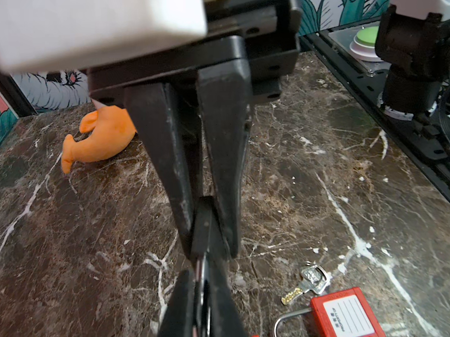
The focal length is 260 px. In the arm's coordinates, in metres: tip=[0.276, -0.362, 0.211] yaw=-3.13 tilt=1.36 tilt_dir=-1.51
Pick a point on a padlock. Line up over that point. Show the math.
Padlock: pixel (350, 330)
Where the gripper would land: (196, 284)
Offset right in the picture ≈ 0.089 m
Offset up in the picture ≈ 0.029 m (as if seen from straight overhead; perspective puts the point's pixel below the landing spot)
Picture right, in the arm's axes = (cos(yaw), sin(yaw)) = (cos(-3.13), sin(-3.13)) = (-1.000, -0.012)
Picture up, in the arm's axes = (-sin(yaw), cos(yaw)) = (0.012, -1.000)
Move = offset right * picture right + offset up * picture up = 0.089 * (-1.000, -0.012) + 0.029 * (0.012, -1.000) = (-0.089, -0.030) m
New position = tip + move = (0.276, -0.362) + (-0.089, -0.030) = (0.187, -0.392) m
Distance to move = sqrt((-0.089)^2 + (-0.030)^2) = 0.094 m
Lined up before moving (within 0.02 m)? 0.094 >= 0.02, so no
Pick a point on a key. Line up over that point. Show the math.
Key: pixel (316, 280)
Where the gripper would land: (196, 284)
Offset right in the picture ≈ 0.078 m
Offset up in the picture ≈ 0.073 m
Picture right, in the arm's axes = (cos(yaw), sin(yaw)) = (cos(-3.13), sin(-3.13)) = (-1.000, -0.012)
Picture up, in the arm's axes = (-sin(yaw), cos(yaw)) = (0.012, -1.000)
Move = offset right * picture right + offset up * picture up = 0.078 * (-1.000, -0.012) + 0.073 * (0.012, -1.000) = (-0.077, -0.074) m
New position = tip + move = (0.276, -0.362) + (-0.077, -0.074) = (0.199, -0.436) m
Distance to move = sqrt((-0.077)^2 + (-0.074)^2) = 0.107 m
Lined up before moving (within 0.02 m)? 0.107 >= 0.02, so no
